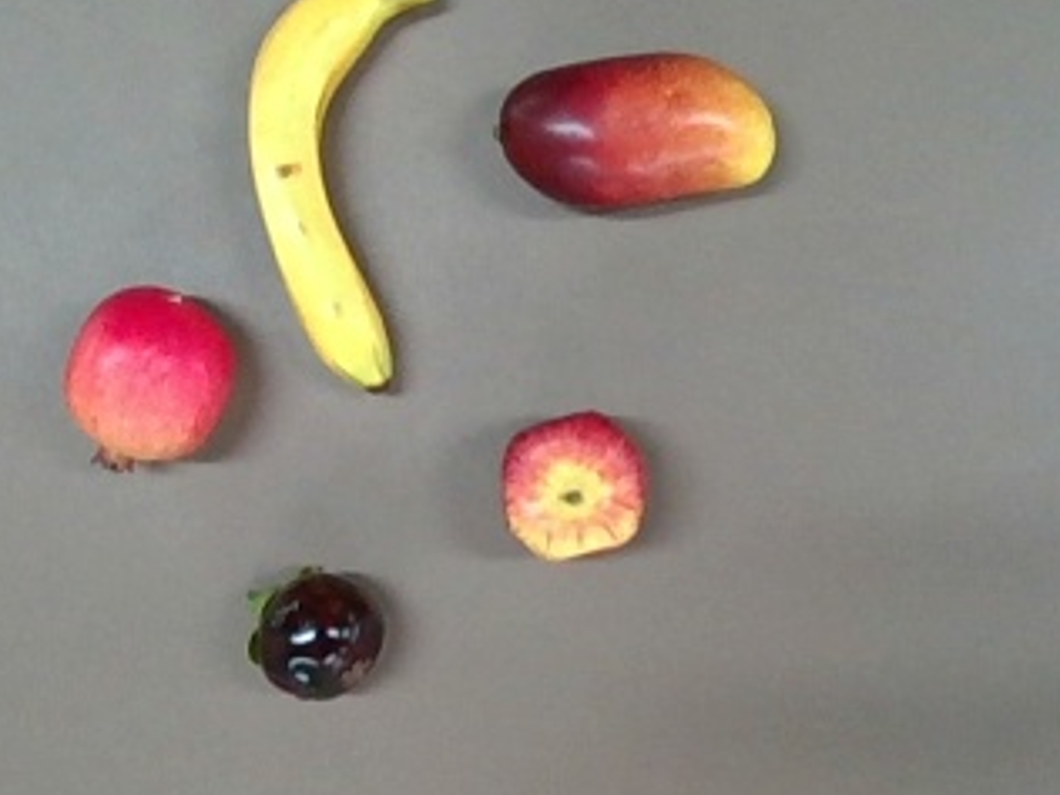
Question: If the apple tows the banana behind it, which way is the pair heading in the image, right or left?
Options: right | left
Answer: right

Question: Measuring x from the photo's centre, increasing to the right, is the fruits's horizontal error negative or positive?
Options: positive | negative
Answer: negative

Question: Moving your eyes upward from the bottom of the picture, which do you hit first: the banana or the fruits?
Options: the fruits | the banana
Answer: the fruits

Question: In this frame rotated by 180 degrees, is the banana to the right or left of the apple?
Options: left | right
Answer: right

